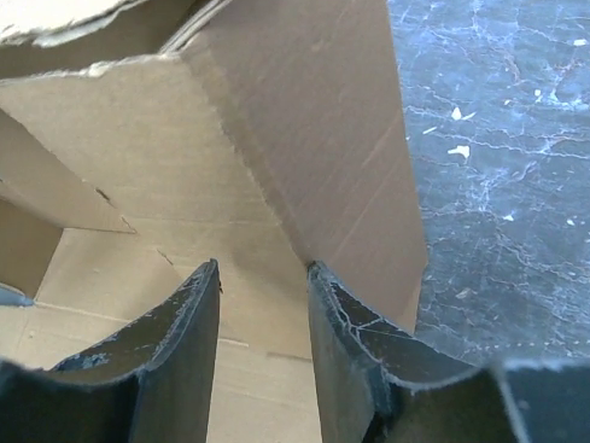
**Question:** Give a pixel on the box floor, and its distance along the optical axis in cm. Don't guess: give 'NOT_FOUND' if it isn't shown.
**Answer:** (185, 256), 17.3 cm

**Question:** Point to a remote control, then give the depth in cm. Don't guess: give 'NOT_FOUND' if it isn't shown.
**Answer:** NOT_FOUND

